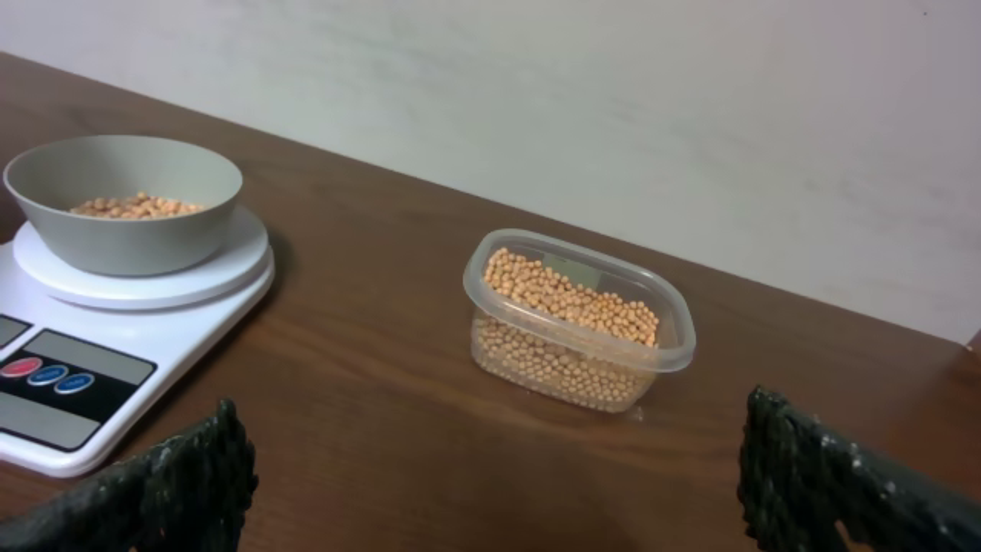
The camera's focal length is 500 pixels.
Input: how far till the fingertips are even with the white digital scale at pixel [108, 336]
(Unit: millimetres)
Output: 158 mm
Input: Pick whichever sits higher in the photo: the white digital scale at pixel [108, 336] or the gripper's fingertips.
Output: the white digital scale at pixel [108, 336]
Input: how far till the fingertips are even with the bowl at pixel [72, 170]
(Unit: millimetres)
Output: 240 mm
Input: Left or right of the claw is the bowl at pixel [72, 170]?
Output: left
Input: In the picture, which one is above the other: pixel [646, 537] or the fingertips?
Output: the fingertips
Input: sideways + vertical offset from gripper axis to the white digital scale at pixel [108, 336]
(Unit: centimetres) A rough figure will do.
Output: 21 cm to the left, 7 cm down
